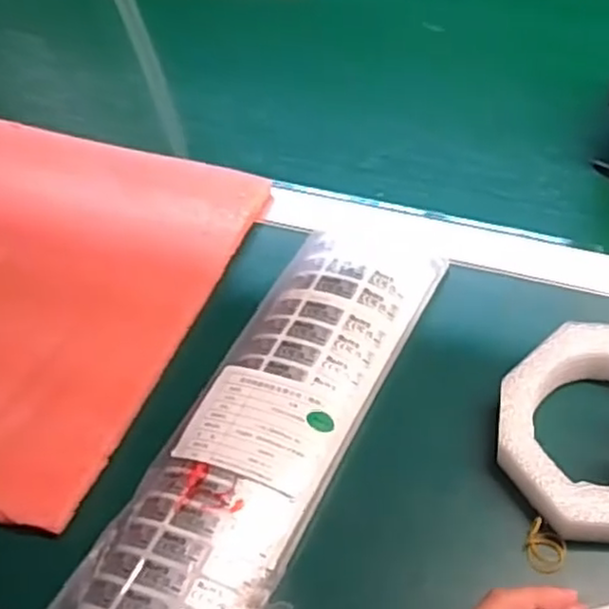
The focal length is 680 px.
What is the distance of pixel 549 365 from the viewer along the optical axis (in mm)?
434

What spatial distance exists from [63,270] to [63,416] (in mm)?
130

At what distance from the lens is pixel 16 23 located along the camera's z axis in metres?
1.35

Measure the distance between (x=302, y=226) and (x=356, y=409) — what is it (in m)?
0.18

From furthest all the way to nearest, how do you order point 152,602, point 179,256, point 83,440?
point 179,256 > point 83,440 > point 152,602

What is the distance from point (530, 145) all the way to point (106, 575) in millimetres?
476

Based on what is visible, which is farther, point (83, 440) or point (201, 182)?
point (201, 182)

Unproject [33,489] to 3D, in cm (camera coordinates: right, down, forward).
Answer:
(-16.7, 12.5, 47.9)

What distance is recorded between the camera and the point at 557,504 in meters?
0.37

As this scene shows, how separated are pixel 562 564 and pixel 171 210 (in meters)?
0.41

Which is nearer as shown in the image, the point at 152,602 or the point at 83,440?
the point at 152,602

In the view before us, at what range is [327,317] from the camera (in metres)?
0.51

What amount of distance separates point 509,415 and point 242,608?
0.658 feet

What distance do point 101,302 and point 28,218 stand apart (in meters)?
0.11

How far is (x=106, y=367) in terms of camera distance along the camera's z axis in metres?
0.53

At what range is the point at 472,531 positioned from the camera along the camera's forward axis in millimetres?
413

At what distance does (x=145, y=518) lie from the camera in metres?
0.44

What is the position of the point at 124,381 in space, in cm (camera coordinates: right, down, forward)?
(-11.9, 6.0, 52.4)

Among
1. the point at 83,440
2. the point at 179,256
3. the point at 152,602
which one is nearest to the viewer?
the point at 152,602

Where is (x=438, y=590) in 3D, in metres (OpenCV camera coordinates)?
(0.082, 0.180, 0.400)

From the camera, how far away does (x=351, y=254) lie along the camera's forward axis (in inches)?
21.40

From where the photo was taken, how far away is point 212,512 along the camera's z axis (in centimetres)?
42.8
